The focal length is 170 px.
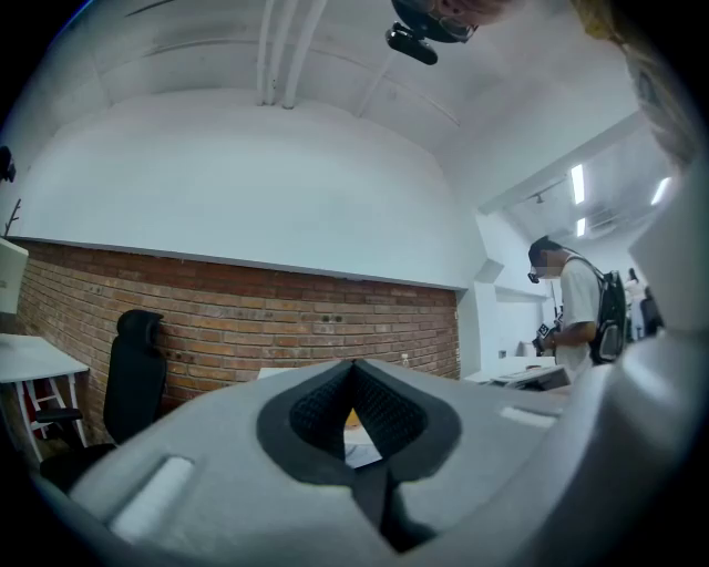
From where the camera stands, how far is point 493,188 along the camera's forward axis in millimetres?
1122

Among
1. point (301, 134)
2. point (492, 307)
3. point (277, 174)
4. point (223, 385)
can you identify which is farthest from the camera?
point (492, 307)

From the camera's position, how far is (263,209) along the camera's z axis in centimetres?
72.2

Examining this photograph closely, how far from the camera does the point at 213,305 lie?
26.02 inches

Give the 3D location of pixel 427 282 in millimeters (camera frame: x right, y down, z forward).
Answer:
(484, 14, 1061)

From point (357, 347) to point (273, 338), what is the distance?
454 mm

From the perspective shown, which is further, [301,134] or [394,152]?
[394,152]

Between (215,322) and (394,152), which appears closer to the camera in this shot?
(215,322)

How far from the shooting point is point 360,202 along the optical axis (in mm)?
979

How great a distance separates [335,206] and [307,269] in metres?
0.40

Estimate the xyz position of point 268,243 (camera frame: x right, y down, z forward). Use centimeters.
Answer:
(-39.1, -17.3, 70.3)

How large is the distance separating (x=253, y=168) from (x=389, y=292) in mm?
1109

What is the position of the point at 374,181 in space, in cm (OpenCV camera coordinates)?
(14.7, -71.5, 108.5)

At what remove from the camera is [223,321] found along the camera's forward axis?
2.186 feet

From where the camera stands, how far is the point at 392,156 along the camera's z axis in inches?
50.42

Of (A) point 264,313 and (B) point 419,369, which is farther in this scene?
(B) point 419,369

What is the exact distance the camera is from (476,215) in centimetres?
124.1

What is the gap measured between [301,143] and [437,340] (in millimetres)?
1719

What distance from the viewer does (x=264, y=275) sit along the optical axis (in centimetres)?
79.3

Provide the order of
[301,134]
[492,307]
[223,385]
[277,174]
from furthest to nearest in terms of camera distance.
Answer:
[492,307] > [301,134] > [277,174] > [223,385]

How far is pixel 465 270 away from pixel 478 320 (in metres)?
0.43

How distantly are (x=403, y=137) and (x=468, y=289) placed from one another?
1765mm

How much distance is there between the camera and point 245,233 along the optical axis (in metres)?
0.67
